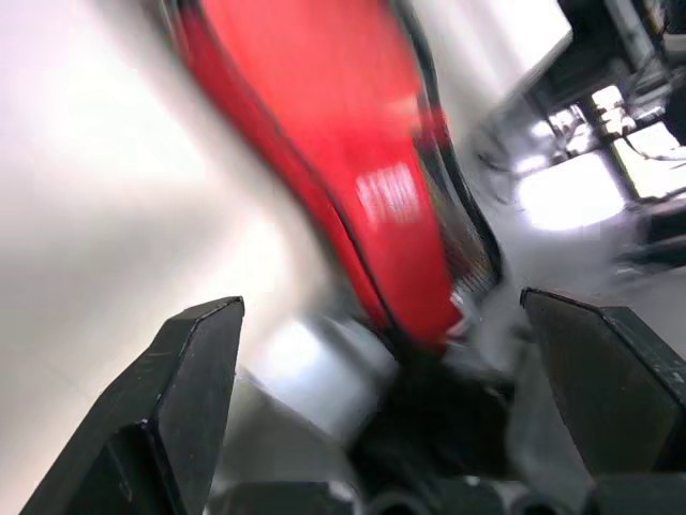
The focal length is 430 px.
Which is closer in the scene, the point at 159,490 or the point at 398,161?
the point at 159,490

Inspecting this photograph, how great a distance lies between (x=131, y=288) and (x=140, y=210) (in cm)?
2.9

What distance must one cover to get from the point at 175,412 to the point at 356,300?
0.14m

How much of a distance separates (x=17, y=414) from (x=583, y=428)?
14.6 cm

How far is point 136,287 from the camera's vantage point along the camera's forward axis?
0.474ft

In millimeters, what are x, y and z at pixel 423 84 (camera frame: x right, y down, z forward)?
(48, -108, 256)

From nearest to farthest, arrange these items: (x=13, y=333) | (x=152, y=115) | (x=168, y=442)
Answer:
(x=168, y=442) < (x=13, y=333) < (x=152, y=115)

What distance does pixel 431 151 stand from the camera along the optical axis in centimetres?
24.3

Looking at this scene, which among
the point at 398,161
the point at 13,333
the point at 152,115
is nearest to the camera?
the point at 13,333

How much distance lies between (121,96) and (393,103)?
0.440 feet

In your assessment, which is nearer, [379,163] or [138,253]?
[138,253]

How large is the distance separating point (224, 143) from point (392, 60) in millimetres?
115

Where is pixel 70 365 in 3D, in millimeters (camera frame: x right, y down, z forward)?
(-85, 32, 128)

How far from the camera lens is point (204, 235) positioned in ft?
0.54

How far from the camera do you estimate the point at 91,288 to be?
13.6 cm

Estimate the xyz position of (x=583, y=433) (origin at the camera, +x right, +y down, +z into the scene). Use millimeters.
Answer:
(45, 33, 79)

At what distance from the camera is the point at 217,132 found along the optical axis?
17.9cm

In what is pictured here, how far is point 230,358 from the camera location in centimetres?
9.4

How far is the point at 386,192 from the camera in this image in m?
0.21

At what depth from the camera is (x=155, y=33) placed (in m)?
0.17

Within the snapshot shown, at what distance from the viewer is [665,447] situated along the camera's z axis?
62mm

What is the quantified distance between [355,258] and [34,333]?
12.4cm
